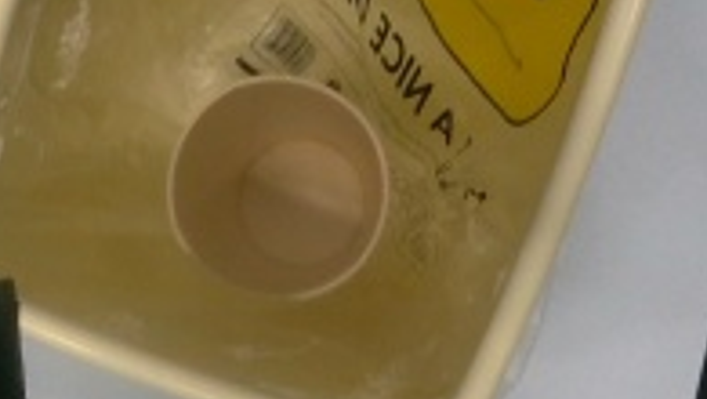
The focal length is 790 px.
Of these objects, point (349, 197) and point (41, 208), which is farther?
point (349, 197)

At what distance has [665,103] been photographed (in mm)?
351

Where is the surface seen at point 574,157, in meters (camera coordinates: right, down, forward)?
(0.052, -0.009, 0.197)

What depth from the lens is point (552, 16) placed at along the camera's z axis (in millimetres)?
230

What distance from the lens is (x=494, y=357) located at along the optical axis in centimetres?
19.6

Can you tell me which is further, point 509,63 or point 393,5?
point 393,5

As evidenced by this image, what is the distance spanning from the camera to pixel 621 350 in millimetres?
344

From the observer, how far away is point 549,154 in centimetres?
20.5

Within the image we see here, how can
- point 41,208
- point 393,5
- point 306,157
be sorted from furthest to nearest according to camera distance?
point 306,157 > point 393,5 > point 41,208

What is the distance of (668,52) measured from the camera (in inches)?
13.87

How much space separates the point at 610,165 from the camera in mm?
349

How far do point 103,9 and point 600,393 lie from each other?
0.828 ft

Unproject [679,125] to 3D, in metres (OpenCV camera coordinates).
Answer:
(0.136, -0.030, 0.351)

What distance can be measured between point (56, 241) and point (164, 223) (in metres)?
0.06

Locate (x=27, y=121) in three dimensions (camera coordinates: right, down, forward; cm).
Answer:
(-9.3, -2.2, 21.9)

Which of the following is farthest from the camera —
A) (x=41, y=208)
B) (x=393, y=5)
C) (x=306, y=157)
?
(x=306, y=157)

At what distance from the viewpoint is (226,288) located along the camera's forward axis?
287 millimetres

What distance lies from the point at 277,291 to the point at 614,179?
15.3 cm

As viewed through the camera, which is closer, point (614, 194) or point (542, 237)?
point (542, 237)

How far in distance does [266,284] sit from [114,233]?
0.07 m

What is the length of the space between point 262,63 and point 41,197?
0.13m

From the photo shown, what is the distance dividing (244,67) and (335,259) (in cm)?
9.0

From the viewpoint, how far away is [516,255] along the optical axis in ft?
0.66
